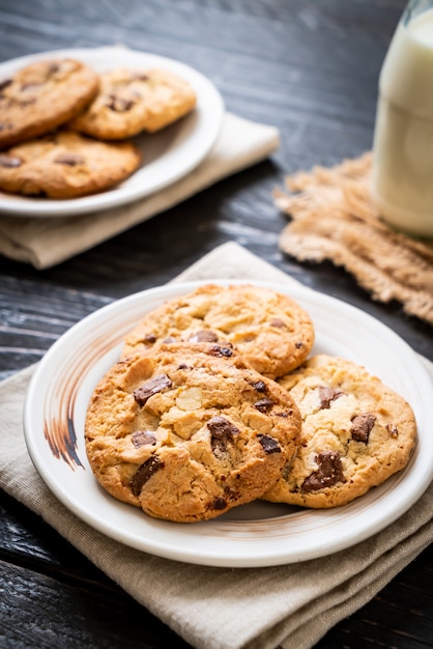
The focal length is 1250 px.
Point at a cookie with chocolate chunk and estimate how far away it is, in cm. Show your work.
Pixel: (189, 430)
Opposite edges: (85, 432), (298, 428)
Size in pixels = √((298 - 85)² + (432 - 428)²) = 213 px
True size ≈ 8.3 cm
Depth = focal length × true size / size in pixels = 1250 × 8.3 / 213 = 48.7 cm
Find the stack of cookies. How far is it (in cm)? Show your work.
Pixel: (240, 412)
Opposite edges: (91, 402), (414, 424)
Size in pixels = √((414 - 91)² + (424 - 402)²) = 324 px
True size ≈ 12.8 cm
Depth = focal length × true size / size in pixels = 1250 × 12.8 / 324 = 49.4 cm
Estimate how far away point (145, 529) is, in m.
0.467
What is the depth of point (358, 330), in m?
0.564
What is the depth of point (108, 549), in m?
0.482
